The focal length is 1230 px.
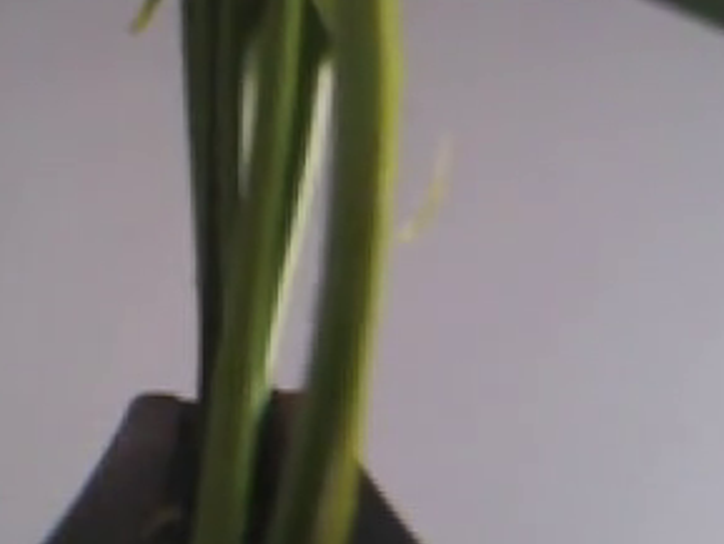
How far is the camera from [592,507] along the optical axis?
0.801 metres

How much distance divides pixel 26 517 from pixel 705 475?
43.0 cm

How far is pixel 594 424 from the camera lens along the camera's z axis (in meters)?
0.788

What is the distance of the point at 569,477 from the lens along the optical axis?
79.7 cm

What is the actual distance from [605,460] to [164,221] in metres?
0.308

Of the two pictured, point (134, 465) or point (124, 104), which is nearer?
point (134, 465)

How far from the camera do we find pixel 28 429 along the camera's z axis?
806 millimetres

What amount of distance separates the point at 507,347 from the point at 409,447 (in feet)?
0.292

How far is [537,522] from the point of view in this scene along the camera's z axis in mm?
806

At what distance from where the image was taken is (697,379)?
77.6 centimetres

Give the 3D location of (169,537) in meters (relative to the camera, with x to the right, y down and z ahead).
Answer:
(-0.014, 0.019, 0.089)

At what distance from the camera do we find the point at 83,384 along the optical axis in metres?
0.797

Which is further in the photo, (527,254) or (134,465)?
(527,254)

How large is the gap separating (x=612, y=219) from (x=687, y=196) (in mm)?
44

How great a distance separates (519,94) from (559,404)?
0.633 feet

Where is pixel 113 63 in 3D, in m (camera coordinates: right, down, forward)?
(-0.153, -0.128, 0.745)

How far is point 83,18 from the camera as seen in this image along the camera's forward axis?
2.421 ft

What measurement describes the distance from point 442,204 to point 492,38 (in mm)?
104

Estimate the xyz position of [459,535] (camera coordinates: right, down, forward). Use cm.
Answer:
(6.0, 16.4, 81.1)

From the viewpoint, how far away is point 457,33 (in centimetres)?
73.5
